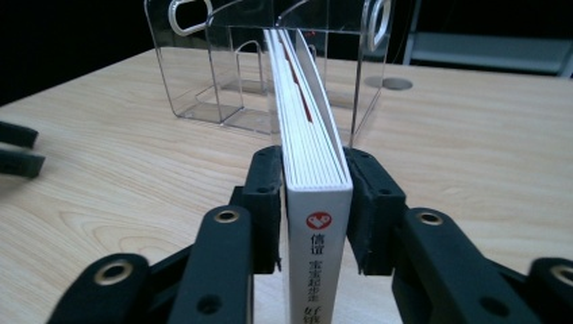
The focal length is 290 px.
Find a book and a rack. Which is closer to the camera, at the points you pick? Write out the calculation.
Book: pixel (307, 134), depth ~ 9.8 cm
Rack: pixel (223, 74), depth ~ 33.6 cm
Comparison: 9.8 < 33.6
Closer: book
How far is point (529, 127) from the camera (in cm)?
32.3
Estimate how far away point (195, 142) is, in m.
0.336
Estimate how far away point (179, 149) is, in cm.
32.7
